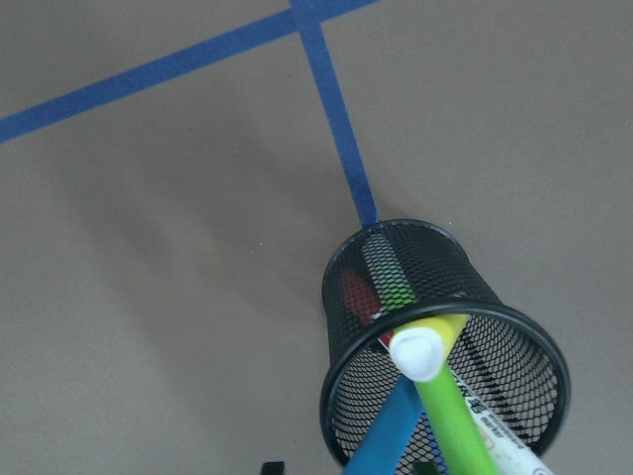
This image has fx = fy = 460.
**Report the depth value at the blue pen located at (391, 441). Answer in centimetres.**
About 15.2 cm from the camera.

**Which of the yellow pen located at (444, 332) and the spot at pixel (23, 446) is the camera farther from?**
The more distant is the spot at pixel (23, 446).

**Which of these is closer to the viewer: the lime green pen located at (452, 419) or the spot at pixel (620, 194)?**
The lime green pen located at (452, 419) sits closer.

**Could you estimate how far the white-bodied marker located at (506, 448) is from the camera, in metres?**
It's roughly 0.167 m from the lens.

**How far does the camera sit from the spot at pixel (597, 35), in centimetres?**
About 20.9 cm from the camera.

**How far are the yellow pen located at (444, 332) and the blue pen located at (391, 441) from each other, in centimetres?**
Straight line: 4.1 cm.

